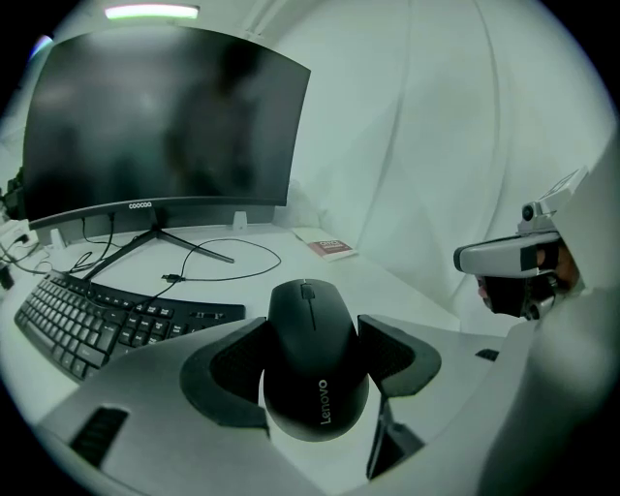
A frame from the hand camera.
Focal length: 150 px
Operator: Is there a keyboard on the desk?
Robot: yes, on the left
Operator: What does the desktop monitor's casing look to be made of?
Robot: It looks like black plastic.
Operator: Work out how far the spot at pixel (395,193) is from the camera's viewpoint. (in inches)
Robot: Estimated at 14.4 inches.
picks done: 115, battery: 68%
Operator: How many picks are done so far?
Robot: 115 picks
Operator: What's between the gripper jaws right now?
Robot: a black Lenovo mouse
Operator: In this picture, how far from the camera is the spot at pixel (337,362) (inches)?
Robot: The spot at pixel (337,362) sits about 3.2 inches away.
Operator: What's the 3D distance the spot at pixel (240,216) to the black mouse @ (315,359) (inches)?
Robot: 15.9 inches
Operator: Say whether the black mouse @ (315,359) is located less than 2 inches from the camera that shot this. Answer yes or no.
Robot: no
